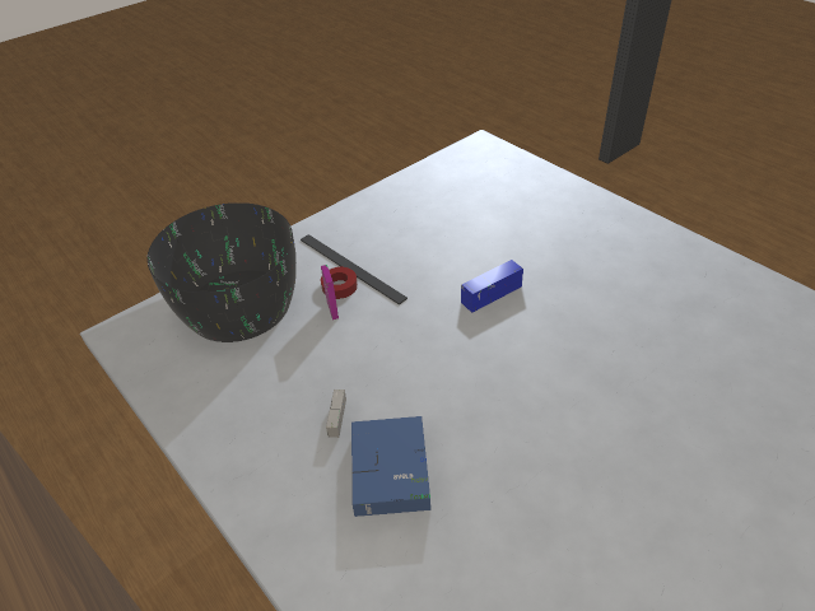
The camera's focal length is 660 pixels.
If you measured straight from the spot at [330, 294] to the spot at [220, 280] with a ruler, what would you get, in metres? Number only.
0.239
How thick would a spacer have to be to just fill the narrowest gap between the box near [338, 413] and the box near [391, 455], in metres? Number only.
0.019
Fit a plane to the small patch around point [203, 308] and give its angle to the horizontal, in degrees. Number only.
86
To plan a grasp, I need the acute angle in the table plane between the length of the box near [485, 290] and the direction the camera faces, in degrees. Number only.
59
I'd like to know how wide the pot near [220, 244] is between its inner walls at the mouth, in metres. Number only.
0.220
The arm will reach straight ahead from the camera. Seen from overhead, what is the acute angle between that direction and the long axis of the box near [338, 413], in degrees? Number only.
7
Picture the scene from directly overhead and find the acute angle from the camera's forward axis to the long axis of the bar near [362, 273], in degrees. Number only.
43
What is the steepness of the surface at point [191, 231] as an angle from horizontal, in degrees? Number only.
86
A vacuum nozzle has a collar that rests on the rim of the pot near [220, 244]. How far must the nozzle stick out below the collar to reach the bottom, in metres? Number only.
0.128
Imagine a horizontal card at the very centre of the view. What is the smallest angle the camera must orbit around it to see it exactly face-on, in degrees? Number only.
47
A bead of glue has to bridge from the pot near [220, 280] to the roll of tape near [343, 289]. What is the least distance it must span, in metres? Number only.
0.045
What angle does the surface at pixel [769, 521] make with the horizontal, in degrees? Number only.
0
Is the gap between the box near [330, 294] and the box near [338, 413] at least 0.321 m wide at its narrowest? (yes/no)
no
